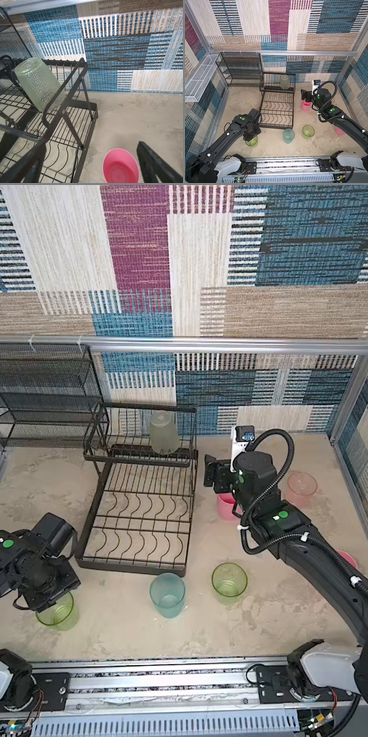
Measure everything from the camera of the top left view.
Query: How far does the hand have to reach forward to get level with the dimpled pale green cup at (39, 84)? Report lengths in centimeters. Digits only.
Result: 12.7
Query: How far left or right, up or down, and forward or back must the fingertips move to reach the opaque pink cup at (120, 166)? Report lengths in centimeters. Digits only. Positive means left and up and forward.
Result: -9.2, -24.4, +11.8
Query: The dimpled pale green cup at (39, 84), relative to the gripper: left side or right side?
Result: left
